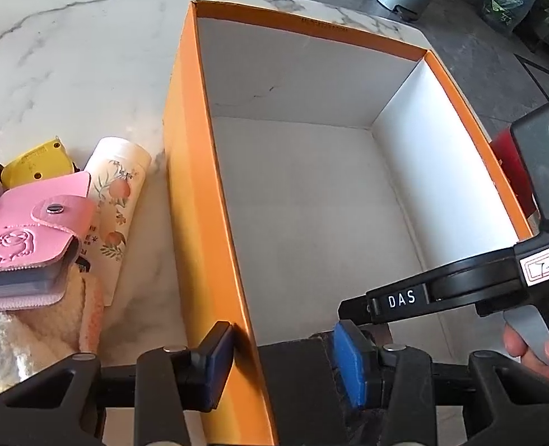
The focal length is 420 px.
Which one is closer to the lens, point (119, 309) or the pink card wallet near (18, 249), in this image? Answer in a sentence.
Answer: Point (119, 309) and the pink card wallet near (18, 249) differ in depth, and the closer of them is the pink card wallet near (18, 249).
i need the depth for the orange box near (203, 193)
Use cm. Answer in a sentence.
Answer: The orange box near (203, 193) has a depth from the camera of 18.8 cm.
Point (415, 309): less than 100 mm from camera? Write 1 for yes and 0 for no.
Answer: 0
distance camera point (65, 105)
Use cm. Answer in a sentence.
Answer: The distance between the lens and point (65, 105) is 30.5 cm.
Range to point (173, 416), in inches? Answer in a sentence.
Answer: From where the picture was taken, point (173, 416) is about 2.8 in away.
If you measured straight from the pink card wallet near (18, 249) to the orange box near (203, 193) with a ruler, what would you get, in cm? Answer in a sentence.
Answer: The estimated distance from the orange box near (203, 193) to the pink card wallet near (18, 249) is 9.2 cm.
